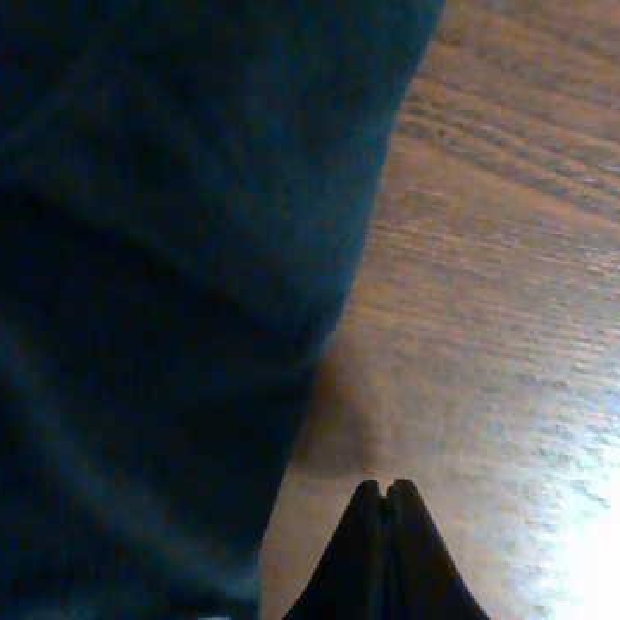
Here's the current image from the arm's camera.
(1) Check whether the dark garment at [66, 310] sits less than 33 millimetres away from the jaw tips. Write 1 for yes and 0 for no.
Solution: 0
